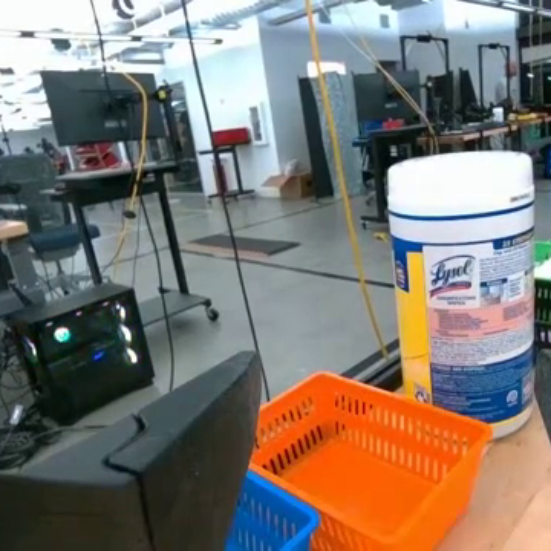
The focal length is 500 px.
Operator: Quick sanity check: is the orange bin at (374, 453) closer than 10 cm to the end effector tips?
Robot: No
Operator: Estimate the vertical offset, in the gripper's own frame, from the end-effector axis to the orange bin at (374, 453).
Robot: 19.7 cm down
